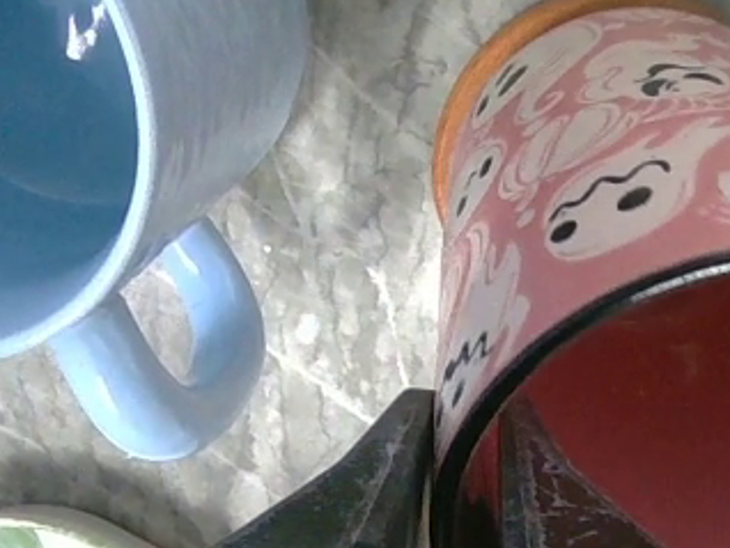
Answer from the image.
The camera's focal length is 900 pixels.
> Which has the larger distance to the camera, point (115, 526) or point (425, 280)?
point (115, 526)
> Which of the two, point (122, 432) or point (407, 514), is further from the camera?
point (122, 432)
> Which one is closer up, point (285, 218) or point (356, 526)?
point (356, 526)
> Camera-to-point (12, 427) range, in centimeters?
28.2 cm
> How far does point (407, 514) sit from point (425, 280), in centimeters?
14.1 cm
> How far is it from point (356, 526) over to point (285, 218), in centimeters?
16.1 cm
